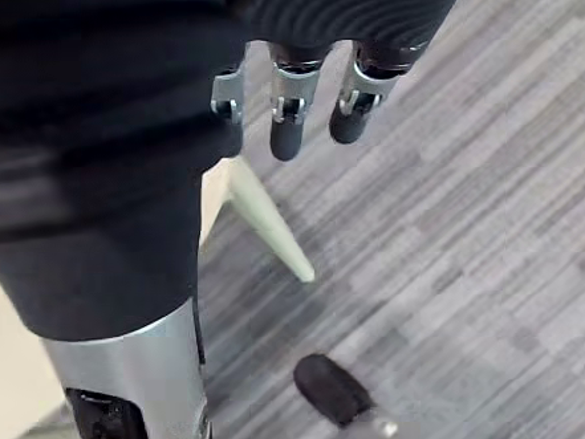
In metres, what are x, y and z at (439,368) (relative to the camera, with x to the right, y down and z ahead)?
(0.193, 0.197, 0.546)

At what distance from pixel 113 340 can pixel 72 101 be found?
1.52 inches

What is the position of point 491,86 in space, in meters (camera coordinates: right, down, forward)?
(0.296, -0.198, 0.660)

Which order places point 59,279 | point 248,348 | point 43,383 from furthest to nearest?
point 248,348 > point 43,383 > point 59,279

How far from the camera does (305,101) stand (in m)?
0.150

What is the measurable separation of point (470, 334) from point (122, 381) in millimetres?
571

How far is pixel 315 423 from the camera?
0.532 m

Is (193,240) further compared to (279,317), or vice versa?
(279,317)

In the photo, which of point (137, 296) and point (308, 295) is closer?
point (137, 296)

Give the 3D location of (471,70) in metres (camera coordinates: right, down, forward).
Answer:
(0.271, -0.226, 0.670)

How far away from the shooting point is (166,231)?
6.0 cm

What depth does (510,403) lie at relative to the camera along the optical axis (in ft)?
1.739

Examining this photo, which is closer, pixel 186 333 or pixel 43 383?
pixel 186 333

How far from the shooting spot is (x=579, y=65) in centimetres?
66.1

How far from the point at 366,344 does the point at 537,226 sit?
284 millimetres

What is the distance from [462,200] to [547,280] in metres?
0.148

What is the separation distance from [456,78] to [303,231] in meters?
0.334

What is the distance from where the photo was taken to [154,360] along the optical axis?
67mm

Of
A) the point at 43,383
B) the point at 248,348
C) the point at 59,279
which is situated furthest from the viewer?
the point at 248,348

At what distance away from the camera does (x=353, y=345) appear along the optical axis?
56.0cm

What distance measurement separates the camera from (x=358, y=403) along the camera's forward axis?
20.37 inches

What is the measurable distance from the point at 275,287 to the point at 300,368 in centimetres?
12.0

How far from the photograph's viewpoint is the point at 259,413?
0.540 metres
